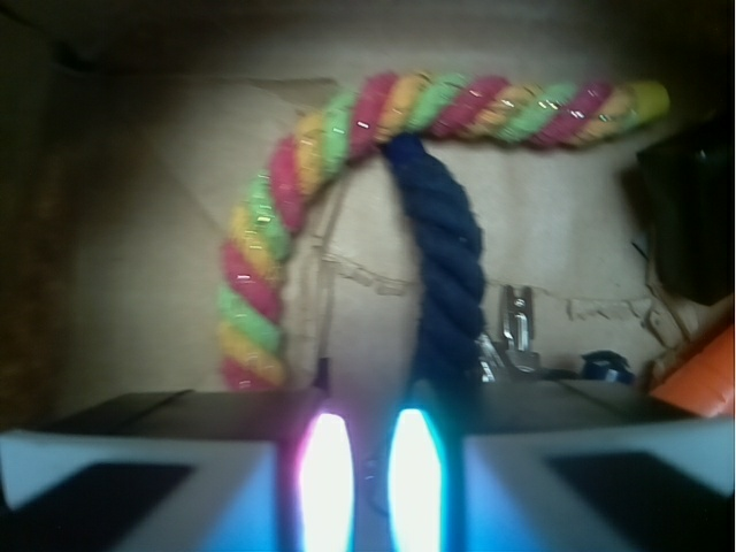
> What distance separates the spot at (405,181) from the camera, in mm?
113mm
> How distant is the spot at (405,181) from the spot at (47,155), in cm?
11.7cm
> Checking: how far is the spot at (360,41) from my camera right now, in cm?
11.3cm
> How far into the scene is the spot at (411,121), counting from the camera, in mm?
110mm
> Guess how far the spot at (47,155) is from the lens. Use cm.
11.7cm
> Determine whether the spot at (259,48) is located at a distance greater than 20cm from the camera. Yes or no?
no
